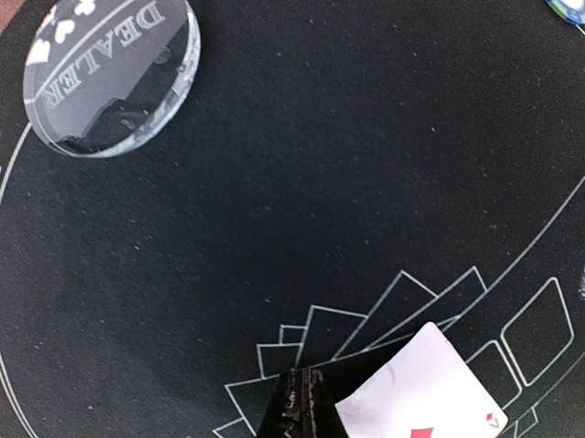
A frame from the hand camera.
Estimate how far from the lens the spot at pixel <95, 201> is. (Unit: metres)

0.082

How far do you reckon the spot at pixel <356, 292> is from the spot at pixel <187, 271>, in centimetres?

5.0

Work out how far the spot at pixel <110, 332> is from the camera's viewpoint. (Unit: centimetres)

8.8

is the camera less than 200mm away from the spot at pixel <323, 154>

Yes

